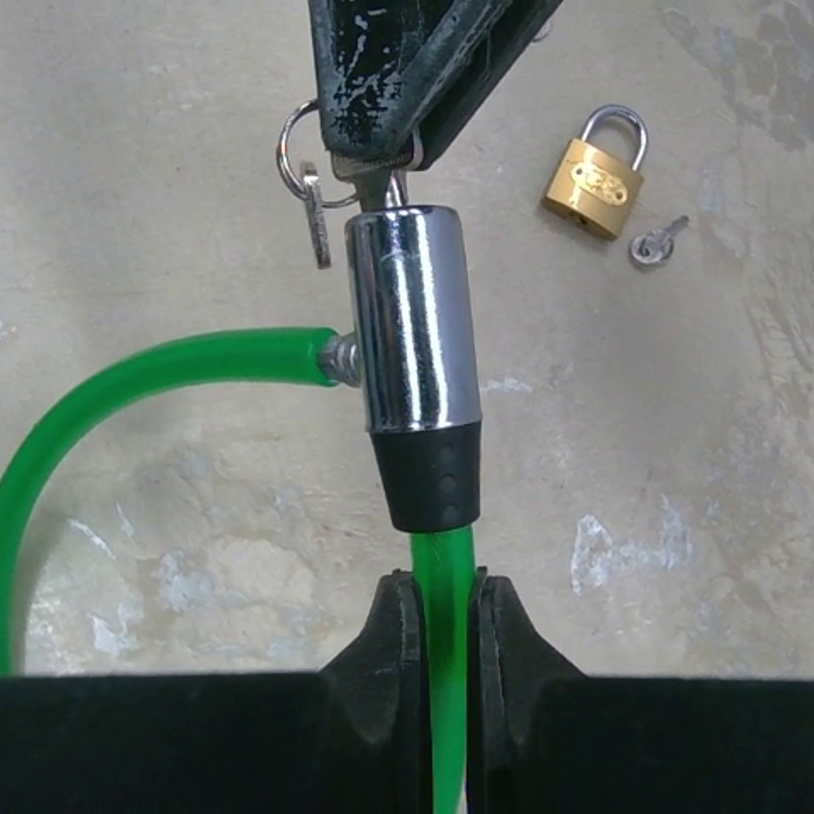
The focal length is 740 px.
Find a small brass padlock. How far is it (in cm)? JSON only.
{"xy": [592, 190], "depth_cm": 31.3}
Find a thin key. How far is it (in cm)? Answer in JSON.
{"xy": [653, 245], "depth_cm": 32.8}
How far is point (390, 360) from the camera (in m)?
0.124
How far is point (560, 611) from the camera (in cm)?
31.1
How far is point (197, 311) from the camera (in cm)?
28.5
